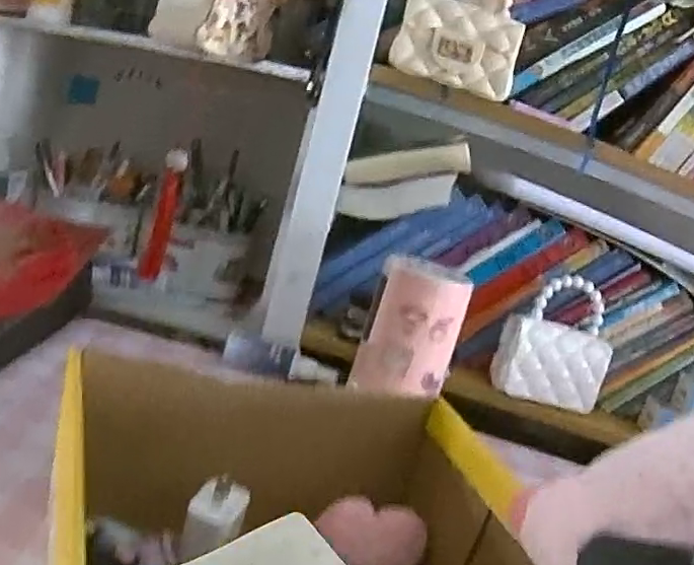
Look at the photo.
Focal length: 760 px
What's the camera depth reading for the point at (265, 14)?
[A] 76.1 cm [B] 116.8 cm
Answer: [A] 76.1 cm
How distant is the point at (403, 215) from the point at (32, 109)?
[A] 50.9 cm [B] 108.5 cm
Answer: [A] 50.9 cm
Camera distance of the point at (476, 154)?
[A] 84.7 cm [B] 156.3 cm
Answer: [A] 84.7 cm
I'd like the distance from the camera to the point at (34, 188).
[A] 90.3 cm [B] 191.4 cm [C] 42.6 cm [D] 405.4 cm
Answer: [A] 90.3 cm
